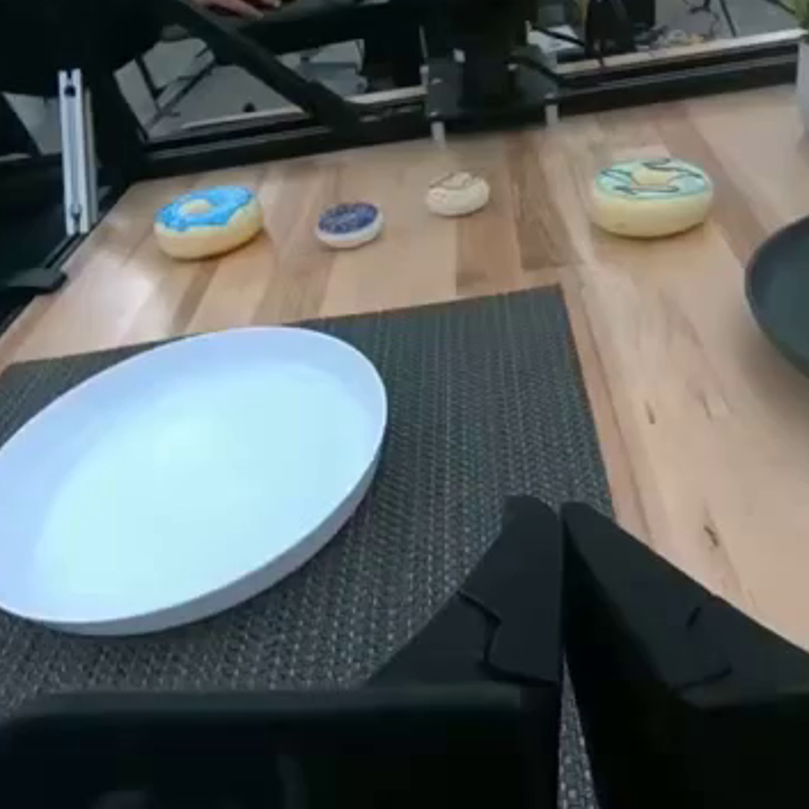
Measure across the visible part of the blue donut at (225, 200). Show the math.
True span ≈ 7.3 cm
Edges: (155, 214), (251, 202)
Span in pixels = sqrt((251 - 155)^2 + (214 - 202)^2) = 97 px
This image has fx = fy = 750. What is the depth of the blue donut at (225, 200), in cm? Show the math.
Distance = focal length * true span / span in pixels = 750 * 7.3 / 97 = 56.4 cm
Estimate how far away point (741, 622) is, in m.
0.07
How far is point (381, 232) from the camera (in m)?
0.56
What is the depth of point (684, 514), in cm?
30.3
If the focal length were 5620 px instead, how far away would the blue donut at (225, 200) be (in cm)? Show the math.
Distance = focal length * true span / span in pixels = 5620 * 7.3 / 97 = 422.9 cm
